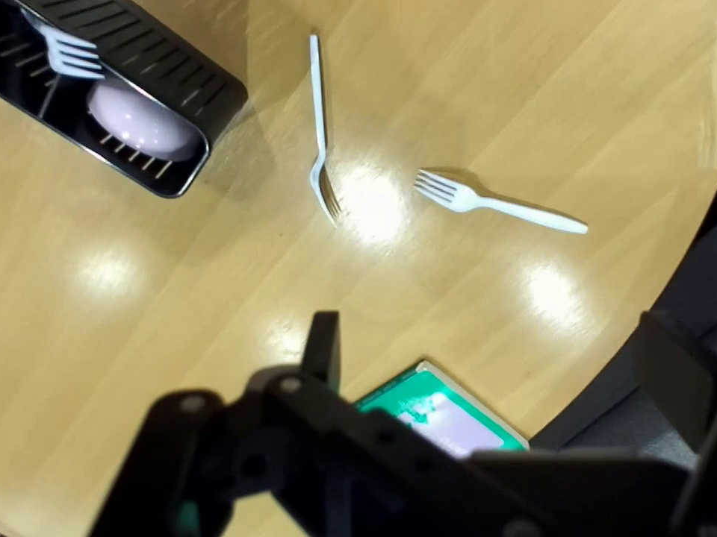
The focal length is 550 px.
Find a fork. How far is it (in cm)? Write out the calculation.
Pixel: (440, 189)
Edge pixels: (415, 183), (565, 231)
Size in pixels = √((565 − 415)² + (231 − 183)²) = 157 px
True size ≈ 14.3 cm
Depth = focal length × true size / size in pixels = 550 × 14.3 / 157 = 50.1 cm
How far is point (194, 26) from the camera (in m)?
0.414
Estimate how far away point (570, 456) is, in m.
0.097
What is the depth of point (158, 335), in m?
0.597
